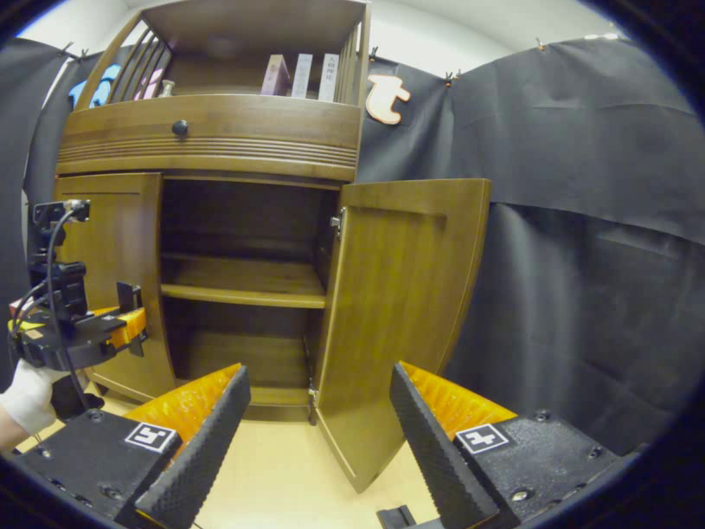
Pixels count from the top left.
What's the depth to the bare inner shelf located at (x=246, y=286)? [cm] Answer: roughly 49.1 centimeters
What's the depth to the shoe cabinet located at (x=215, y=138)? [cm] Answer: roughly 33.8 centimeters
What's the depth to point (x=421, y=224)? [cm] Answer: roughly 24.7 centimeters
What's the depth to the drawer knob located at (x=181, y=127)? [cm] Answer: roughly 30.5 centimeters
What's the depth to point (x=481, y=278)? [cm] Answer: roughly 90.9 centimeters
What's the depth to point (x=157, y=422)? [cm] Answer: roughly 7.1 centimeters
